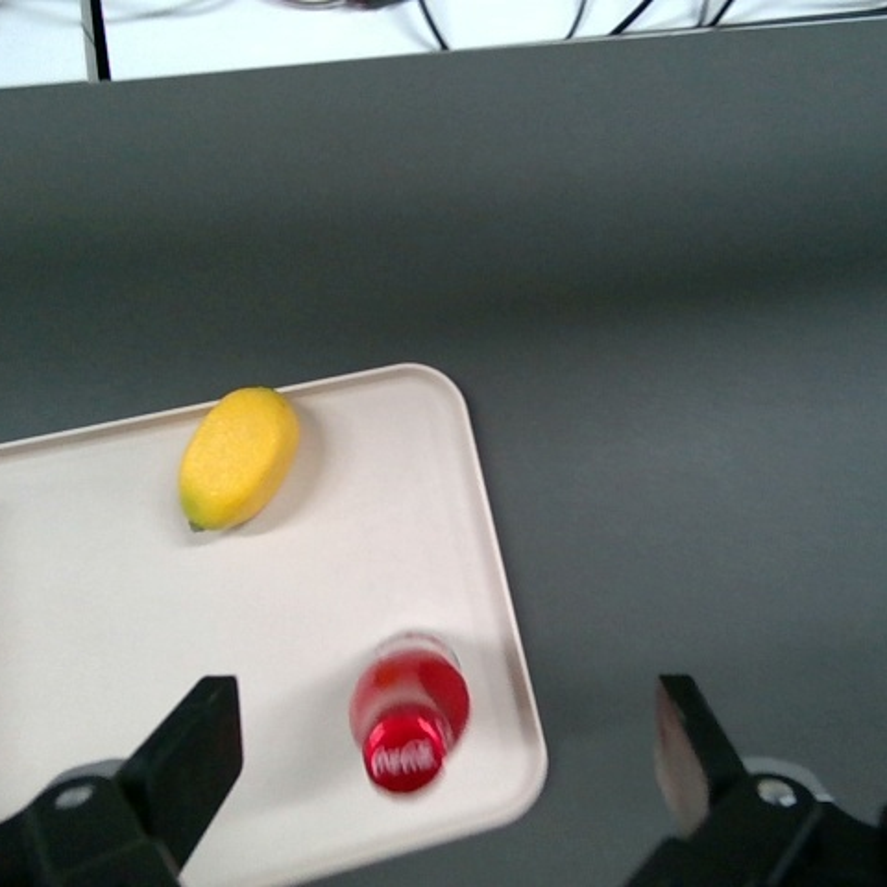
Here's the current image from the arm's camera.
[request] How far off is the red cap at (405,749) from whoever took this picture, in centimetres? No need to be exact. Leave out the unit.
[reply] 31
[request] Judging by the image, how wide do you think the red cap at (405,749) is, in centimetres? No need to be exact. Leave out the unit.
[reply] 4
